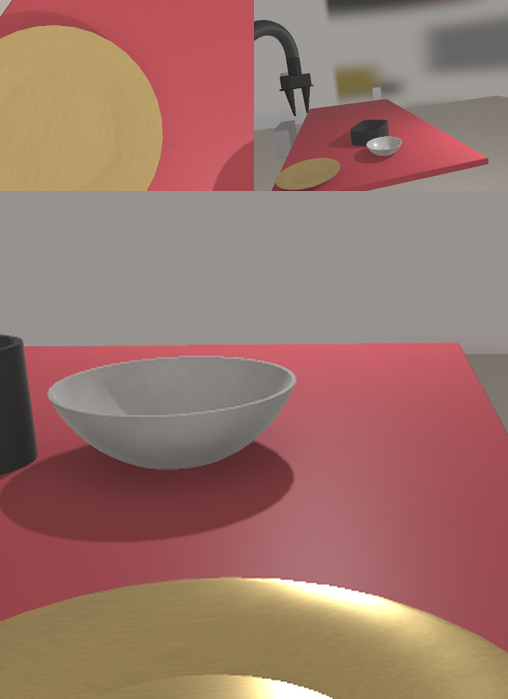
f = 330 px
<question>Along the viewing direction, how far away is the spot at (x=20, y=72)? Answer in a sentence.</question>
<answer>The z-distance from the camera to the spot at (x=20, y=72) is 14.7 in.</answer>
<question>how far away is the spot at (x=97, y=19) from the plate at (x=53, y=132)
Answer in a sentence.</question>
<answer>The vector from the plate at (x=53, y=132) to the spot at (x=97, y=19) has a length of 5.6 in.</answer>
<question>Measure the straight-line distance from the spot at (x=216, y=38) to the spot at (x=21, y=35). Answer in a sentence.</question>
<answer>A string stretched from the spot at (x=216, y=38) to the spot at (x=21, y=35) would measure 9.0 in.</answer>
<question>Camera-to-plate at (x=53, y=132) range? Answer in a sentence.</question>
<answer>The picture puts the plate at (x=53, y=132) at a depth of 15.3 in.</answer>
<question>what depth is the spot at (x=216, y=38) at
Answer in a sentence.</question>
<answer>The camera sees the spot at (x=216, y=38) at a depth of 16.3 in.</answer>
<question>Estimate how far from the lens the spot at (x=72, y=189) is. Answer in a sentence.</question>
<answer>In this image, the depth of the spot at (x=72, y=189) is roughly 15.7 in.</answer>
